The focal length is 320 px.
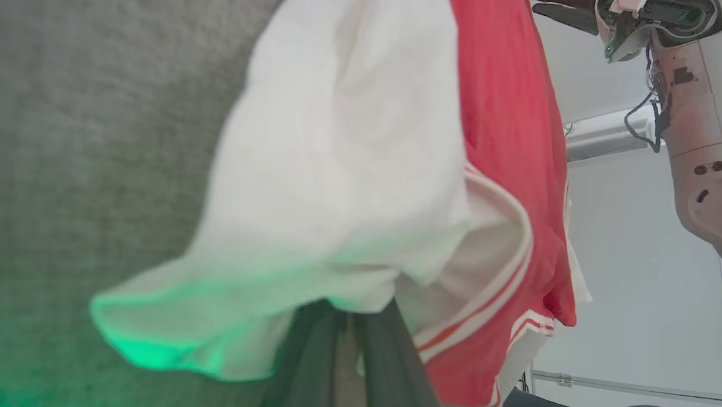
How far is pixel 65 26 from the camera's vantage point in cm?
4.0

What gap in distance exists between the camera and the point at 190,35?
0.05 meters

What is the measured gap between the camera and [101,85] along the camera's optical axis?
0.145ft

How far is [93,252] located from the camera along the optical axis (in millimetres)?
45

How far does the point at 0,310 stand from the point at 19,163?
0.062ft

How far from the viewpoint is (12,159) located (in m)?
0.04

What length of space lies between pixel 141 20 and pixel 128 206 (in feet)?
0.09

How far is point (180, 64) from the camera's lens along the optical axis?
0.05 m

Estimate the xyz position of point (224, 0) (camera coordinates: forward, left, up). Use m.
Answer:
(0.058, 0.025, 0.037)

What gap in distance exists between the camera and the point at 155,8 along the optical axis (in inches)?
1.92

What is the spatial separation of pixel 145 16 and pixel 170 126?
0.054ft

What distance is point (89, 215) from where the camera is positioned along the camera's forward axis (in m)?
0.04

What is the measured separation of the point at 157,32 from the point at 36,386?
5.6 cm

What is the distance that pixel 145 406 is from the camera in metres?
0.05

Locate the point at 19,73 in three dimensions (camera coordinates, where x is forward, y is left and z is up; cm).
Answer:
(3.6, 4.1, 1.6)

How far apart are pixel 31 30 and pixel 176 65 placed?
1.9cm

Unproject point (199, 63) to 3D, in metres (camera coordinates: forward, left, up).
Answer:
(0.056, 0.028, 0.025)
